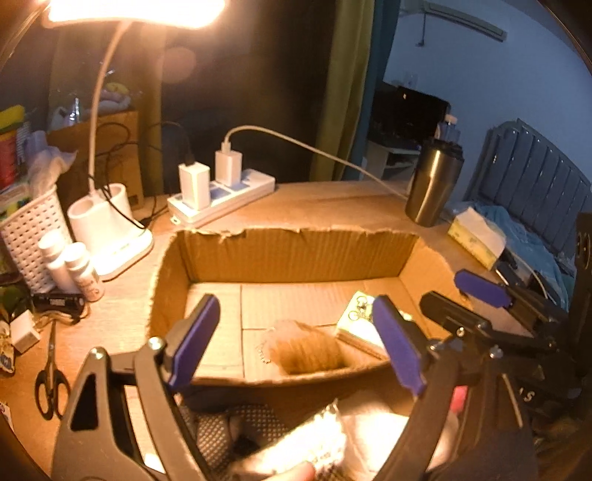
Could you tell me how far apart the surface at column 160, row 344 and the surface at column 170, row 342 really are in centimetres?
0.5 centimetres

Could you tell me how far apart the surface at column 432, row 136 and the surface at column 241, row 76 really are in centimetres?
144.6 centimetres

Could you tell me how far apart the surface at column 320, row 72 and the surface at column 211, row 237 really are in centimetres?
84.8 centimetres

